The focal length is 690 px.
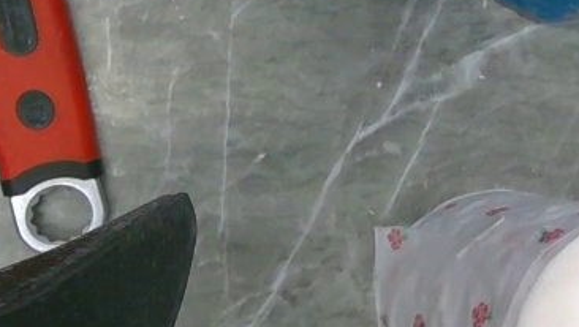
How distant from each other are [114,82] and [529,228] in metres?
0.170

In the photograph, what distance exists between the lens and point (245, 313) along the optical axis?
0.299 meters

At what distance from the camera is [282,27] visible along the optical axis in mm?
297

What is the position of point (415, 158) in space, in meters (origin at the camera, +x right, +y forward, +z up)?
(0.059, 0.312, 0.002)

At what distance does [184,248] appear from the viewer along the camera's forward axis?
15.2 cm

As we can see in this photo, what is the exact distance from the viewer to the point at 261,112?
0.974 ft

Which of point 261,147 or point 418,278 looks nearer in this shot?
point 418,278

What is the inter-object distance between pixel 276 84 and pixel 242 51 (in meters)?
0.020

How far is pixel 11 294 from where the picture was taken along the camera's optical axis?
9.8 centimetres

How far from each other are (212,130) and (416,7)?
0.354ft

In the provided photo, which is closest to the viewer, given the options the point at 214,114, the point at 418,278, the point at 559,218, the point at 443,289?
the point at 559,218

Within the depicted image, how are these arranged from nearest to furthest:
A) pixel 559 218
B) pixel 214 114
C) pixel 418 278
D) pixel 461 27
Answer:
pixel 559 218 → pixel 418 278 → pixel 214 114 → pixel 461 27

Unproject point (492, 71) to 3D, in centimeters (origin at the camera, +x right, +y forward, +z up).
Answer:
(9.8, 31.8, 4.4)

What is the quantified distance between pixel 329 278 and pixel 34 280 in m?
0.213

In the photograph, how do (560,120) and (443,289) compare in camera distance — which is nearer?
(443,289)

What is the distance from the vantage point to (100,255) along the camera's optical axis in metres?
0.114

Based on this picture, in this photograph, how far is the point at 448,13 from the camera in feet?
1.025

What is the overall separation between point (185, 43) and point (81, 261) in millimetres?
191

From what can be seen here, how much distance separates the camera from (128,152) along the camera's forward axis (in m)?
0.287

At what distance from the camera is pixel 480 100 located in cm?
31.8

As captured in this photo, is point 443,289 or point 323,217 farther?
point 323,217

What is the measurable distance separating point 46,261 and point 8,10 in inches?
6.98

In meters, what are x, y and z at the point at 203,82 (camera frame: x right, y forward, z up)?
(-0.034, 0.292, 0.034)
